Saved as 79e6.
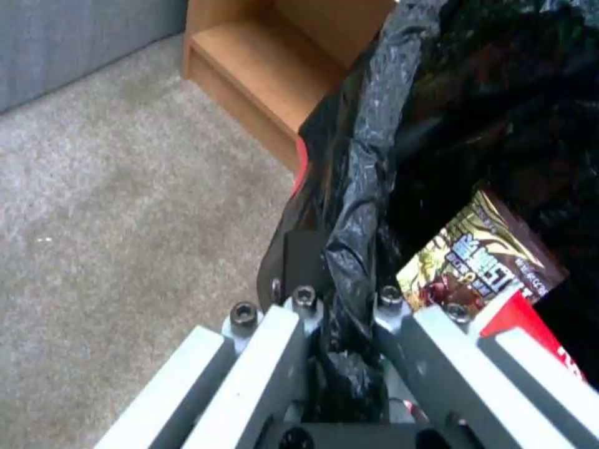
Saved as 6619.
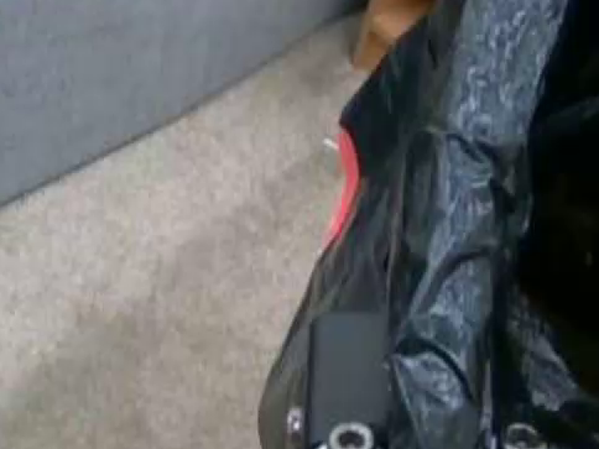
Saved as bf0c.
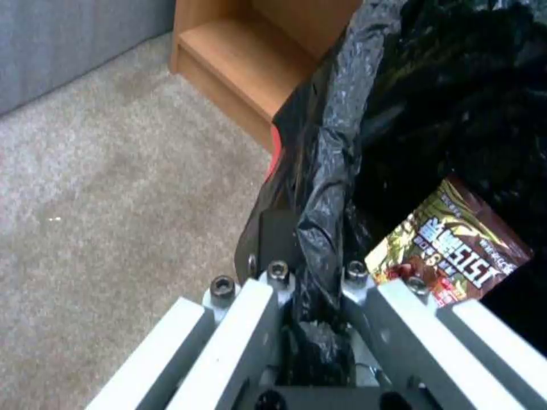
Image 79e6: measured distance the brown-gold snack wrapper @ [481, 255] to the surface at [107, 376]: 35.9 cm
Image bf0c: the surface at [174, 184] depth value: 45.7 cm
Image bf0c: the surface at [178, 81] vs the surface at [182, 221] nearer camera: The surface at [182, 221]
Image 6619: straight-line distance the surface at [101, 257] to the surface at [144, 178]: 10.8 cm
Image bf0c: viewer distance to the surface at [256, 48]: 64.0 cm
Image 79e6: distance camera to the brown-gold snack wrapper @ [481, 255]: 23.2 cm
